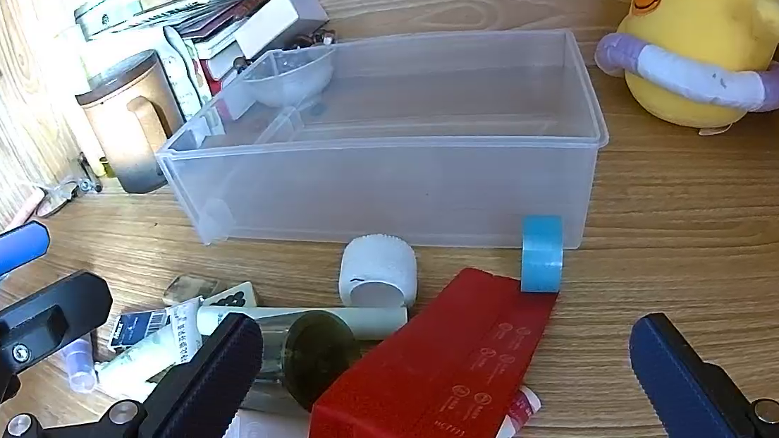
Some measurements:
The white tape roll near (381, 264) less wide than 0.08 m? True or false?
true

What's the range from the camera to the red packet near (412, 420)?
0.12 m

